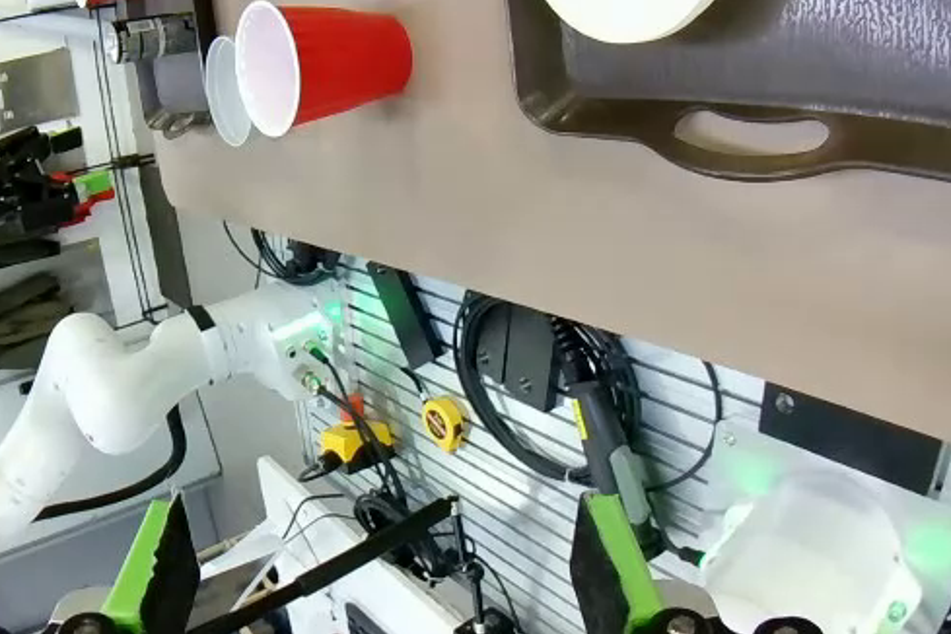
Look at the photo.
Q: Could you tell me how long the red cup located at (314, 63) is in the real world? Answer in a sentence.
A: The true length of the red cup located at (314, 63), not its pixel size, is 12.7 centimetres.
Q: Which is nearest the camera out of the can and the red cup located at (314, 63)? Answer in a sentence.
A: The nearer to the camera, of the can and the red cup located at (314, 63), is the red cup.
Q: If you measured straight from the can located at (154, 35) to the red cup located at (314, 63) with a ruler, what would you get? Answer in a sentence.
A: The segment joining the can located at (154, 35) and the red cup located at (314, 63) has a length of 53.4 centimetres.
